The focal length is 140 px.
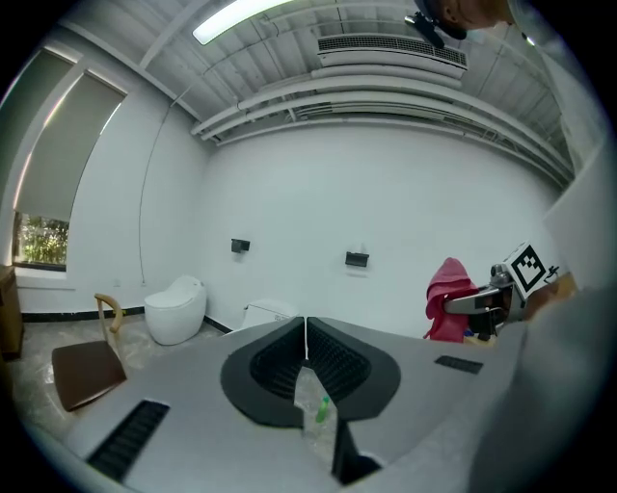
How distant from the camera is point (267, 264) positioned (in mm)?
1351

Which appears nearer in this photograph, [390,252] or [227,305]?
[390,252]

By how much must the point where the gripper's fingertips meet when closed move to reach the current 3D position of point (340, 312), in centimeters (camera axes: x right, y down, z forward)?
(26.6, 49.4, 102.0)

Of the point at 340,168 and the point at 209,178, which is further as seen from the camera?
the point at 209,178

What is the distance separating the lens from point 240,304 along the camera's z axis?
139.7 centimetres

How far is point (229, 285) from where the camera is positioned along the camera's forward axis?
4.781ft

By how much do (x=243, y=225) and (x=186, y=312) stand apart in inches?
41.04

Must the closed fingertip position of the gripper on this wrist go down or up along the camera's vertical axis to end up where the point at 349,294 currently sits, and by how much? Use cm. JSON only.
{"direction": "down", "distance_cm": 33.4}

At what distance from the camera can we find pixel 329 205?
1247 millimetres

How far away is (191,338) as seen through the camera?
112.1cm

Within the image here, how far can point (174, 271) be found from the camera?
1.518 meters

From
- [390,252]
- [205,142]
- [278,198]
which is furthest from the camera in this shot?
[205,142]

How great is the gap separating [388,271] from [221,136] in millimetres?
2866

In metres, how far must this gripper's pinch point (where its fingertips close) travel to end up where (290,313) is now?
0.951

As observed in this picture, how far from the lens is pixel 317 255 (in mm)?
1229

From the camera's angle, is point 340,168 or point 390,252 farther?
point 340,168

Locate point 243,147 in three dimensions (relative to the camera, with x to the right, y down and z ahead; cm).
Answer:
(-87.0, -134.6, 164.7)

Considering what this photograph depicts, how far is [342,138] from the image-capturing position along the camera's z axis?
128.2cm

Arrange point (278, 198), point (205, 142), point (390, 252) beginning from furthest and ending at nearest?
1. point (205, 142)
2. point (278, 198)
3. point (390, 252)

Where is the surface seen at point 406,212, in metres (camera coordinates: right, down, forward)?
(0.825, -0.291, 1.065)

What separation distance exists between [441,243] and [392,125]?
51.09 inches

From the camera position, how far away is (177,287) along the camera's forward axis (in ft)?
3.940

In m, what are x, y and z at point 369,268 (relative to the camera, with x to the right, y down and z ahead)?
(0.497, 0.172, 1.107)

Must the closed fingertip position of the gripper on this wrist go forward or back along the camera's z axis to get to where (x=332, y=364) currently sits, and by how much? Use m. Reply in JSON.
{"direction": "back", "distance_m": 0.036}

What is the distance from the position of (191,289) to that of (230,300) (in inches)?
17.26

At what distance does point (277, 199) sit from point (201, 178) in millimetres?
1447

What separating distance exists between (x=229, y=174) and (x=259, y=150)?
496 millimetres
